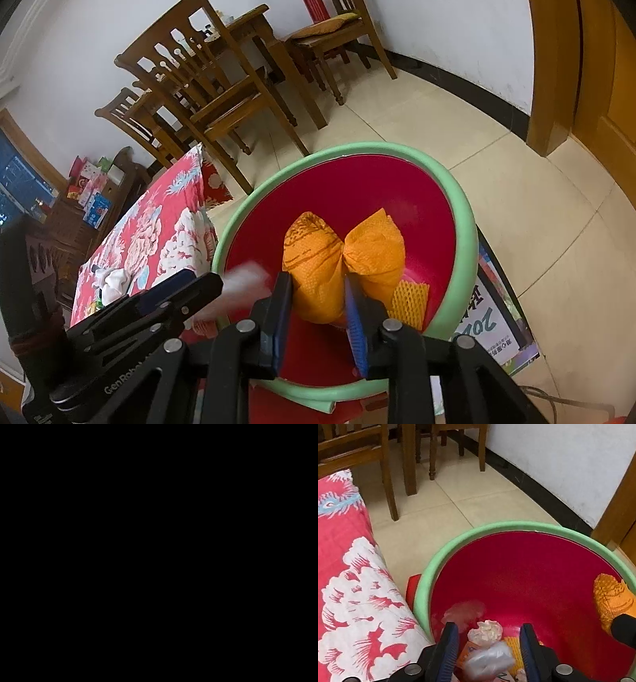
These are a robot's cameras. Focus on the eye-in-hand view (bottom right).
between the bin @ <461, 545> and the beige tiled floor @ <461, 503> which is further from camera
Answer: The beige tiled floor
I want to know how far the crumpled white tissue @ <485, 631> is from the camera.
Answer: 38.1 cm
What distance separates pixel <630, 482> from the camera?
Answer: 72.4 cm
